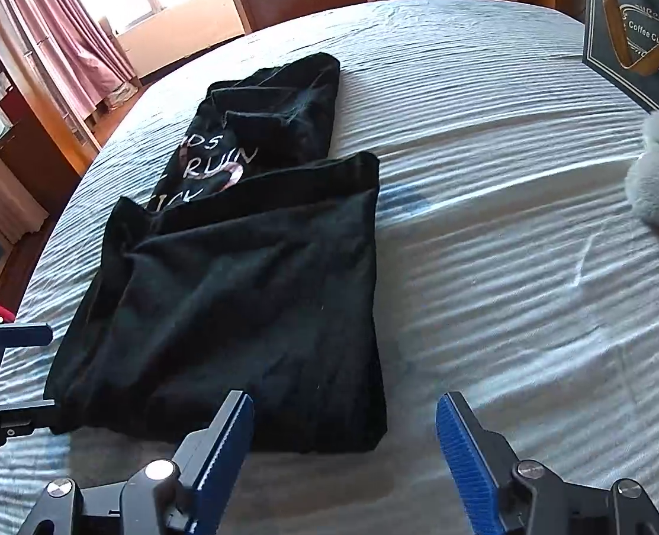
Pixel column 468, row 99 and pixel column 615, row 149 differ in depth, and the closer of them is pixel column 615, row 149.
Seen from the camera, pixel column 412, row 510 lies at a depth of 123 mm.
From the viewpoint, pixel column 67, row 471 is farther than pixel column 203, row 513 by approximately 102 mm.
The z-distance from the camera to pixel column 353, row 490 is 134 mm.
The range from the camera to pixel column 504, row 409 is 140 mm.
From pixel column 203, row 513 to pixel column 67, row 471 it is 193 mm.
